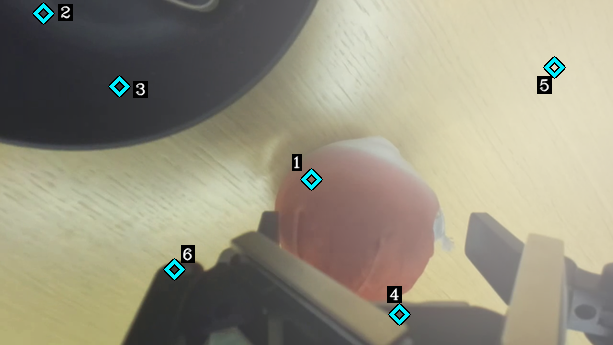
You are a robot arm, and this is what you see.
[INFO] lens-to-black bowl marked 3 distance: 14.6 centimeters
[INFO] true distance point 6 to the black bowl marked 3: 8.7 centimeters
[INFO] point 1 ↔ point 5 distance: 16.4 centimeters
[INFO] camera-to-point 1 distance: 15.8 centimeters
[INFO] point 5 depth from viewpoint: 20.6 centimeters
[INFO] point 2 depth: 14.9 centimeters
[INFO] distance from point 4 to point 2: 18.1 centimeters
